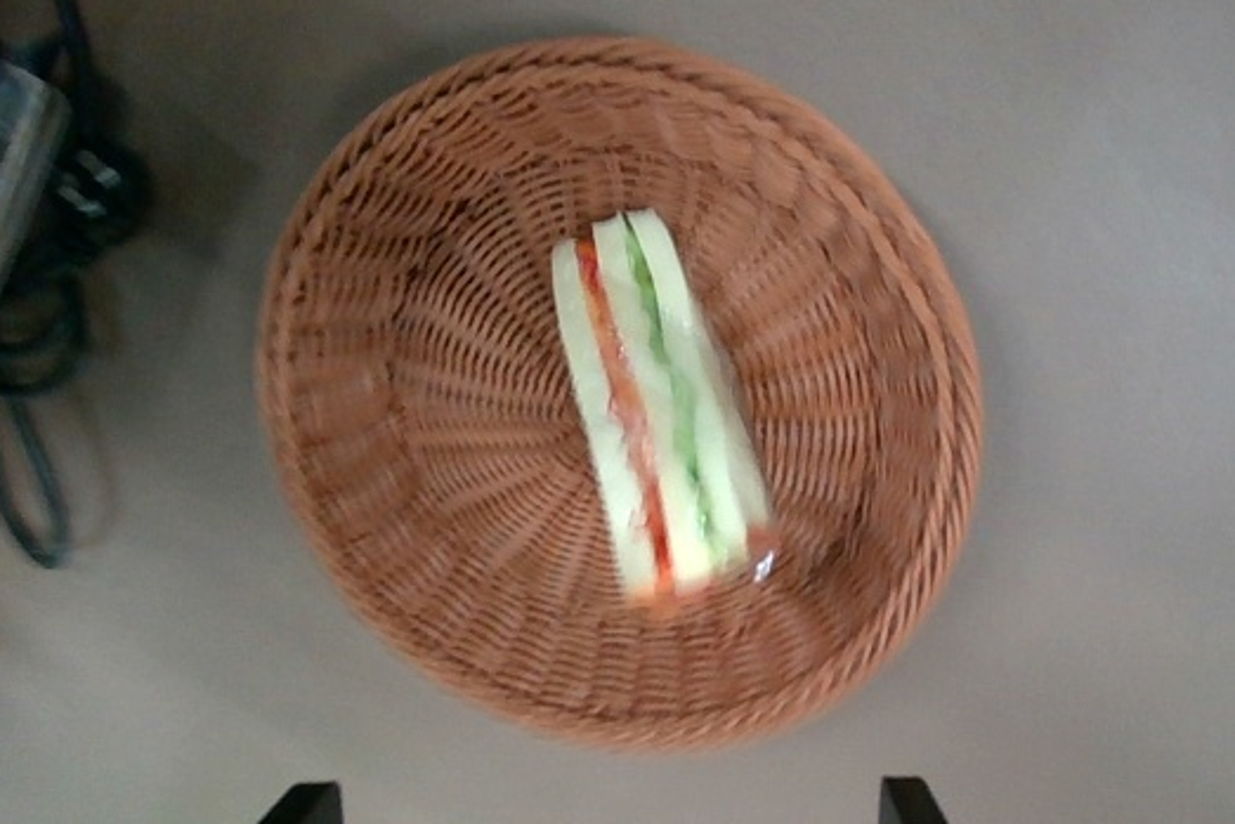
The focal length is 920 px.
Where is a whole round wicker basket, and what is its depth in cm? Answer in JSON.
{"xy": [423, 593], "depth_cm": 41.2}
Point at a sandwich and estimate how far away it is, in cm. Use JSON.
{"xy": [657, 430], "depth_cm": 29.4}
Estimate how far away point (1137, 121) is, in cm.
34.7
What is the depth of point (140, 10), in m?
0.376
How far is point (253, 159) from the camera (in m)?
0.392
